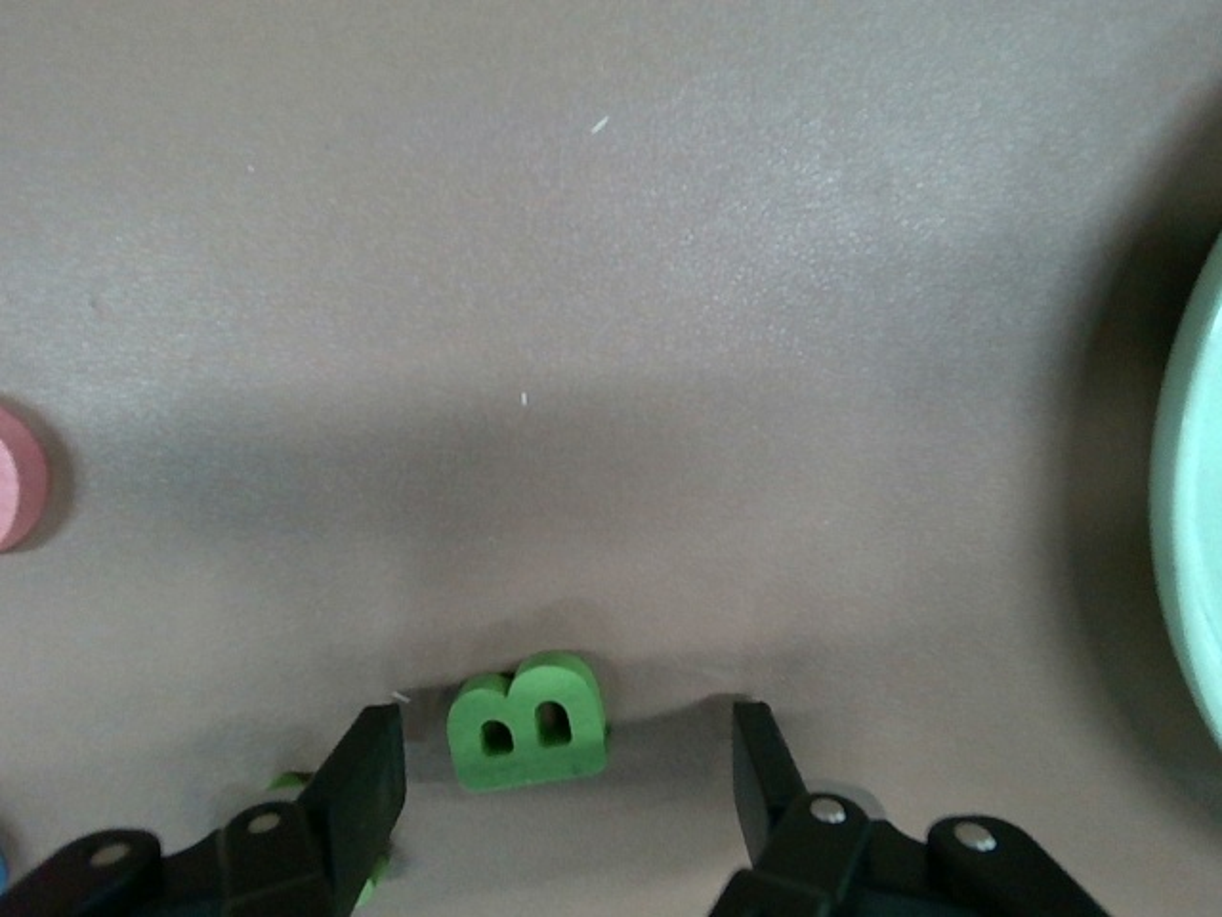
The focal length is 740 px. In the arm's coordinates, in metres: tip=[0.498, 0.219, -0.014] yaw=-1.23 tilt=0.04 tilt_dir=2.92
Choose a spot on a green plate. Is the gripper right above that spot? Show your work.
Green plate: at (1186, 488)
Going straight down, the gripper lands at: (566, 730)
Error right in the picture ≈ 0.104 m
Error up in the picture ≈ 0.061 m
Picture right, in the arm's axes = (cos(yaw), sin(yaw)) = (cos(-1.23), sin(-1.23)) = (0.334, -0.942)
Picture up, in the arm's axes = (-sin(yaw), cos(yaw)) = (0.942, 0.334)
Move = error right × picture right + error up × picture up = 0.104 × (0.334, -0.942) + 0.061 × (0.942, 0.334) = (0.092, -0.078) m
Goal = tip + move = (0.498, 0.219) + (0.092, -0.078) = (0.590, 0.141) m
Distance to move = √(0.092² + (-0.078)²) = 0.121 m
Lined up (within 0.02 m)? 0.121 ≥ 0.02, so no
